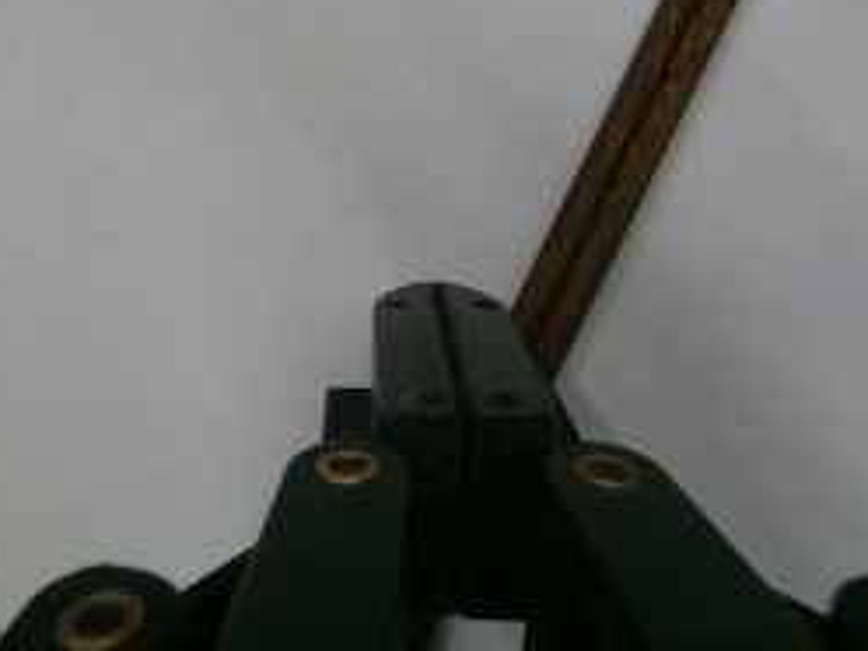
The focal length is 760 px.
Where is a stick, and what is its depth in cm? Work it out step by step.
Position in the image: (645, 92)
Edge pixels: (617, 95), (677, 124)
Size in the image = sqrt((677 - 617)**2 + (124 - 95)**2) = 67 px
Actual size ~ 1.1 cm
Depth = focal length * actual size / size in the image = 760 * 1.1 / 67 = 12.5 cm
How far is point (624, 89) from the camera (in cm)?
13.0
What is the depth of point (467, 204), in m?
0.125
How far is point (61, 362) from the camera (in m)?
0.120
